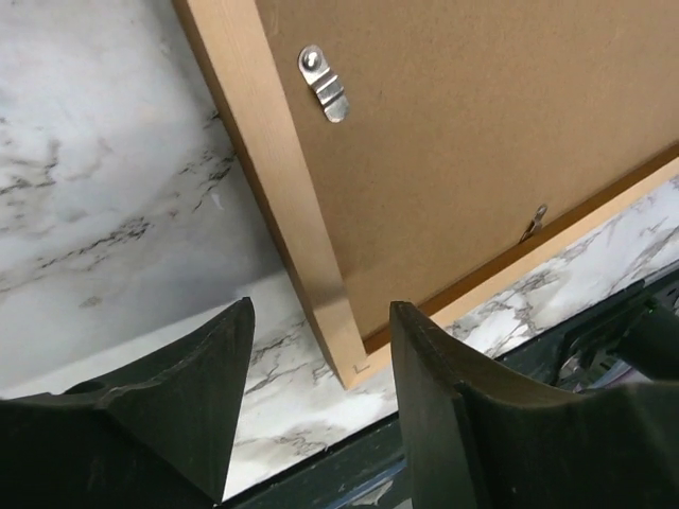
Quick check: the small metal clip at pixel (324, 82) or the brown backing board at pixel (414, 217), which is closer to the claw?
the brown backing board

